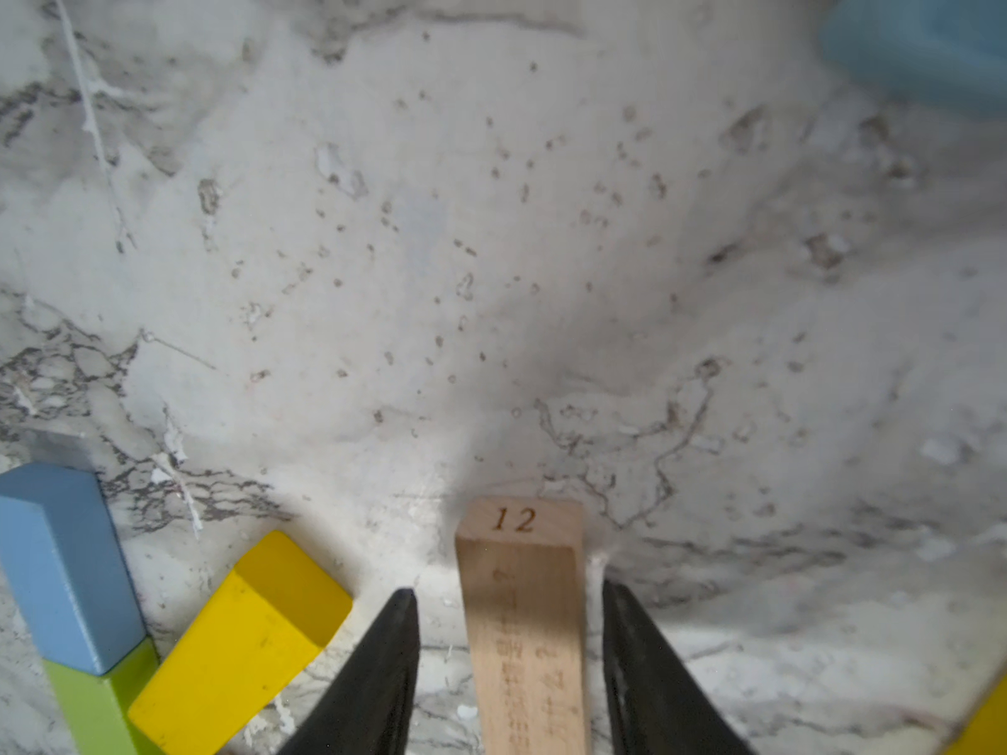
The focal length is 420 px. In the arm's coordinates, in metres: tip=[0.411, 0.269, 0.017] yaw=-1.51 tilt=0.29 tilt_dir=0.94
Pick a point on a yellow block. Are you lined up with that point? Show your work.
Yellow block: at (271, 617)
Spot straight below the gripper: (501, 615)
Error right in the image ~ -0.057 m
Error up in the image ~ -0.009 m
Image right, in the arm's axes = (cos(yaw), sin(yaw)) = (cos(-1.51), sin(-1.51)) = (0.061, -0.998)
Image up, in the arm's axes = (-sin(yaw), cos(yaw)) = (0.998, 0.061)
Move = error right * image right + error up * image up = -0.057 * (0.061, -0.998) + (-0.009) * (0.998, 0.061) = (-0.012, 0.056) m
Target = tip + move = (0.411, 0.269) + (-0.012, 0.056) = (0.399, 0.325) m
Length of the move = sqrt((-0.012)**2 + 0.056**2) = 0.057 m
Lined up (within 0.02 m)? 0.057 >= 0.02, so no
